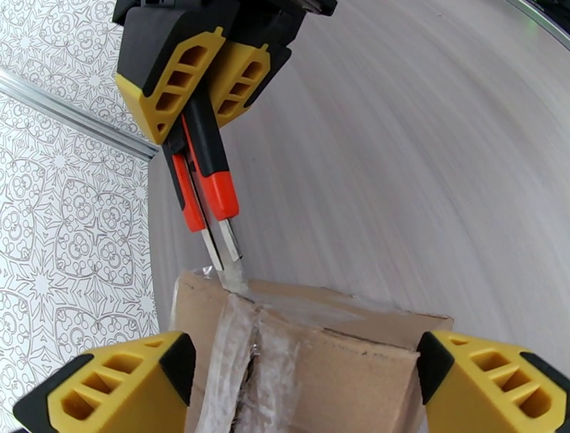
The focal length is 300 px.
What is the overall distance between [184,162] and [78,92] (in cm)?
55.8

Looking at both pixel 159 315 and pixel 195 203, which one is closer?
pixel 195 203

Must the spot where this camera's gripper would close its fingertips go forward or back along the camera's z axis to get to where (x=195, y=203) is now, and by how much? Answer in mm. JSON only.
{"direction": "forward", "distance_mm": 41}

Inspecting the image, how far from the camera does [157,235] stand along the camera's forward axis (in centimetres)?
49.7

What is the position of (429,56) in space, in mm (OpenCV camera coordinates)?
(145, -170, 284)

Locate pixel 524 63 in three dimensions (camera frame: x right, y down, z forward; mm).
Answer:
(233, -150, 215)

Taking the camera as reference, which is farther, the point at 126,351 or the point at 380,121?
the point at 380,121

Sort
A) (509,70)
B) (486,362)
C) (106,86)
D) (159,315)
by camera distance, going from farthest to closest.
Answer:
(106,86)
(159,315)
(509,70)
(486,362)

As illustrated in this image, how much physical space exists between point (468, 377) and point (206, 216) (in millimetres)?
120

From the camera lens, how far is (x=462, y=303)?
209 millimetres

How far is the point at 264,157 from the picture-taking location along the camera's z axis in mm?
382

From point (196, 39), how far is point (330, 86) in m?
0.29

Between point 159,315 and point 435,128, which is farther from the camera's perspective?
point 159,315

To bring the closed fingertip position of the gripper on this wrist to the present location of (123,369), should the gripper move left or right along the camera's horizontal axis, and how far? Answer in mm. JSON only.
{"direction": "left", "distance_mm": 48}

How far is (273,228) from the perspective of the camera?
341mm

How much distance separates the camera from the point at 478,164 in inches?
9.09

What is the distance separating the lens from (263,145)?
388 mm

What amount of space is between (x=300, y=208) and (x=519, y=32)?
341 mm

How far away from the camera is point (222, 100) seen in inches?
5.06

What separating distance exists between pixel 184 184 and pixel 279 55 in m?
0.07

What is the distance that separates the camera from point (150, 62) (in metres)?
0.09

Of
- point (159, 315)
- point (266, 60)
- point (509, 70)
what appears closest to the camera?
point (266, 60)

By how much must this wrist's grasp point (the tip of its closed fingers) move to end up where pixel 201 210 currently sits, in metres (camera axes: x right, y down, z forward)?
(-0.048, -0.047, 0.041)

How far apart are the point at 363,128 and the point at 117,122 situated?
544 millimetres

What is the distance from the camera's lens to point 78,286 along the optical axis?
0.36m

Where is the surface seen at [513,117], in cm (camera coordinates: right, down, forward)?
(19.9, -8.4, 21.7)

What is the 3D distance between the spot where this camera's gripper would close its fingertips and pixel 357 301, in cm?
17.2
